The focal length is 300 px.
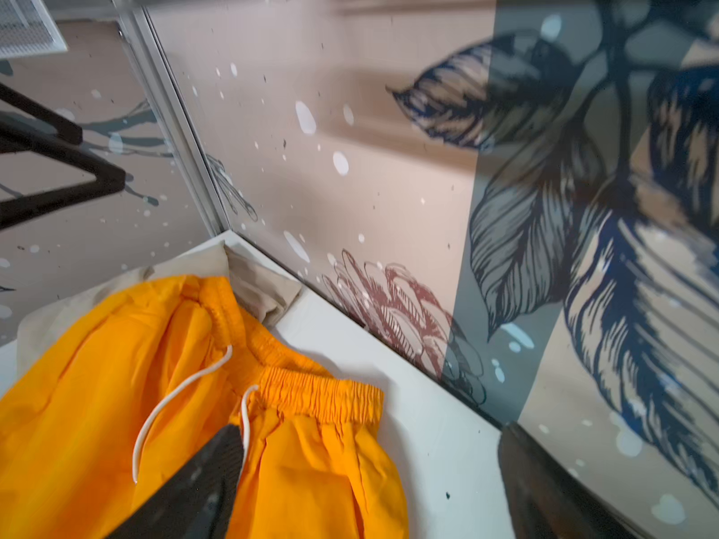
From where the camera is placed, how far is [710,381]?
0.570 feet

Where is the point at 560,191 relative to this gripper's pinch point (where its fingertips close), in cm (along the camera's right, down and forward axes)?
(12.4, -9.6, 9.1)

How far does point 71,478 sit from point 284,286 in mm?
292

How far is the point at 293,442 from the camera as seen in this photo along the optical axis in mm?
298

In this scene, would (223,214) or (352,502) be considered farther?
(223,214)

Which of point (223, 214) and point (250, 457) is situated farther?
point (223, 214)

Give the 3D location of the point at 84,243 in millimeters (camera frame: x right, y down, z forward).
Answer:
(-474, -43, 542)

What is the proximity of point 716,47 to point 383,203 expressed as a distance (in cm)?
22.5

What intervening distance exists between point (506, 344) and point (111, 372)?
37.4cm

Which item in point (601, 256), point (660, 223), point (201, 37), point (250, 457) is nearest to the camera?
point (660, 223)

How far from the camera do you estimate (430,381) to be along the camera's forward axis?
1.143ft

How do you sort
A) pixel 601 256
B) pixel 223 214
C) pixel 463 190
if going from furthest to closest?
pixel 223 214, pixel 463 190, pixel 601 256

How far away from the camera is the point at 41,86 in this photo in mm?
439

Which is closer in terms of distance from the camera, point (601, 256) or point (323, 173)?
point (601, 256)

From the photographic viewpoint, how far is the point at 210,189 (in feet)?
2.04

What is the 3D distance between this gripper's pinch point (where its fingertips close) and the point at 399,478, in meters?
0.21

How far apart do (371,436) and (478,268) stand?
0.587 ft

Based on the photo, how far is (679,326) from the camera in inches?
6.80

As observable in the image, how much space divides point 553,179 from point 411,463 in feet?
0.86

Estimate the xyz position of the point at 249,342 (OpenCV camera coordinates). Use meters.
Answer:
(-0.138, 0.086, 0.390)

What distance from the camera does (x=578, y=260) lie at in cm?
19.7

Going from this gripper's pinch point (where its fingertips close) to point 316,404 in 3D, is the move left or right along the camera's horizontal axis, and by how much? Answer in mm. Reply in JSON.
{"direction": "left", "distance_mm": 48}

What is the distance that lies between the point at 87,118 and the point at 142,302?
0.33 meters

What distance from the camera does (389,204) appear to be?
0.981 feet

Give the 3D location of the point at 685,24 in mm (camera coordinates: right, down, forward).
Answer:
(140, -99, 122)

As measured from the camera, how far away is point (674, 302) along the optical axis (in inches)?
6.67

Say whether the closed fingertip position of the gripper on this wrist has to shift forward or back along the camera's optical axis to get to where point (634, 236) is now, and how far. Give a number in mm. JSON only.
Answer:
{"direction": "forward", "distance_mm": 73}
